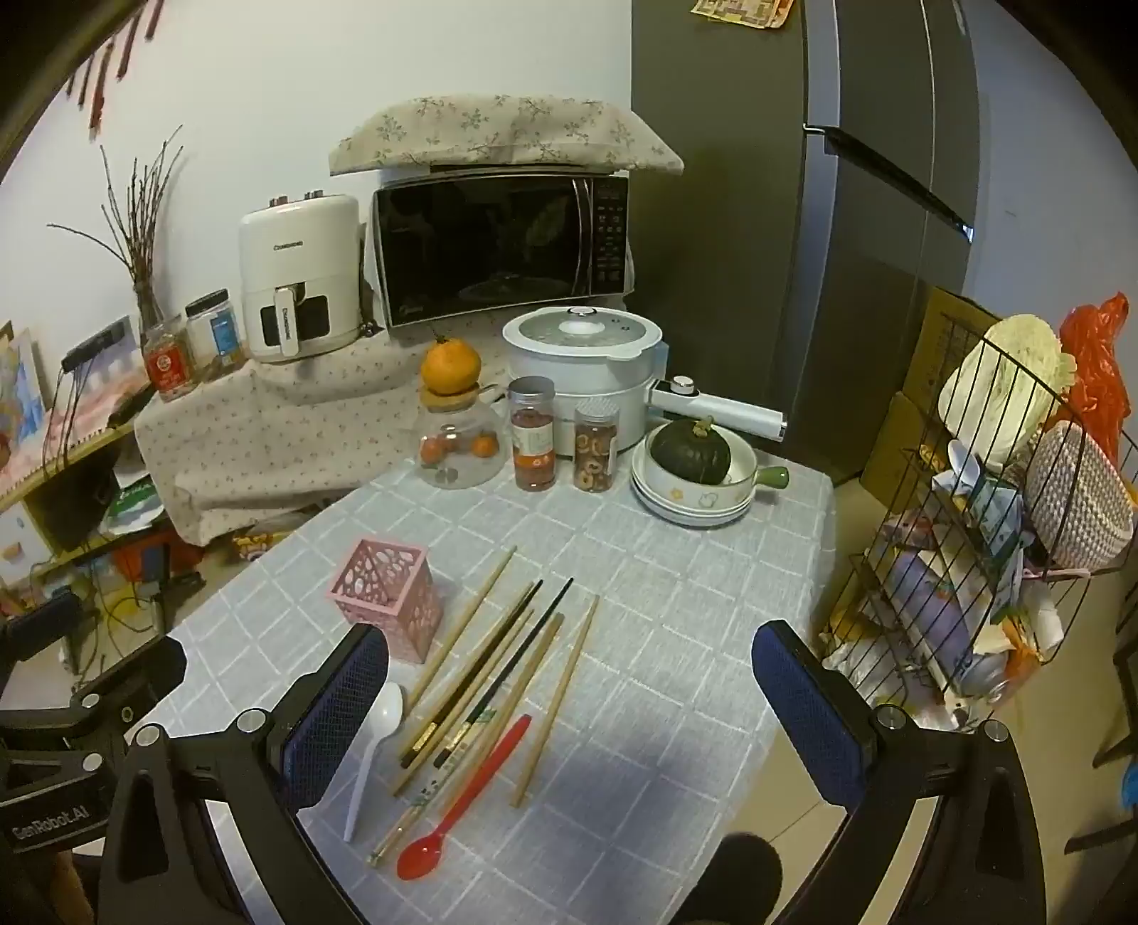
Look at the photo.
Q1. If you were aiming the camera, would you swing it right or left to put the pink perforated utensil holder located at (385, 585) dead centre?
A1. left

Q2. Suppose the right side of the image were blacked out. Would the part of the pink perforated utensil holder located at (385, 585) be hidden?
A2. no

